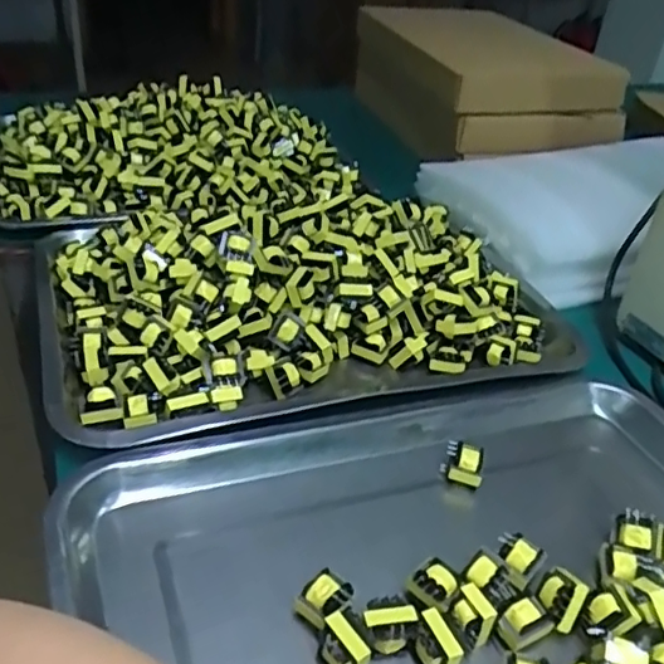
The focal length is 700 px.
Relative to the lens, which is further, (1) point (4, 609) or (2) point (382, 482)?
(2) point (382, 482)

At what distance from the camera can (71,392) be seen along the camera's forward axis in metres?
0.45

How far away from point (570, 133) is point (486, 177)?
17.5cm

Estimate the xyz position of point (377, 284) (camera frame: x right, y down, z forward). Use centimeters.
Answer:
(3.5, -3.6, 53.2)

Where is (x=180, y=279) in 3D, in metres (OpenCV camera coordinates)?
(-0.105, -0.036, 0.487)

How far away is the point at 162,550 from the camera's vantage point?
36.5 cm

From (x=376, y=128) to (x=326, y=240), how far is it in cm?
48.7

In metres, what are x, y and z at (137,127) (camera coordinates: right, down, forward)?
(-0.189, -0.199, 0.682)

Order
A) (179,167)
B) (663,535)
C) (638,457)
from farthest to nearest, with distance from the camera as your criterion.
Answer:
(179,167)
(638,457)
(663,535)

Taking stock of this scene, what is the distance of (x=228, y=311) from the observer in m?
0.47

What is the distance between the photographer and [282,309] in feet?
1.61

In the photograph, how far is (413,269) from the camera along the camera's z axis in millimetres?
534

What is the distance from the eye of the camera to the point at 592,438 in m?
0.47

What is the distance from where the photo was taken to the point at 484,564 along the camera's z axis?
0.35 meters

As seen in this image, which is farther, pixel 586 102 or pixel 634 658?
pixel 586 102

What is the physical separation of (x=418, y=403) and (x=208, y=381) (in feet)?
0.45

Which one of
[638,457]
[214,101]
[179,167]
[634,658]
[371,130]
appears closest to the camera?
[634,658]

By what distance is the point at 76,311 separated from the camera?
50.2 centimetres

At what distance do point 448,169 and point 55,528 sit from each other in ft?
1.71

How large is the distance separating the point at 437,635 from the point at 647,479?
21.6 centimetres

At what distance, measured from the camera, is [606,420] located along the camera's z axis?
488mm

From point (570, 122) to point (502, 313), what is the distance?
0.35m

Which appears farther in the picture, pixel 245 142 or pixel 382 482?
pixel 245 142
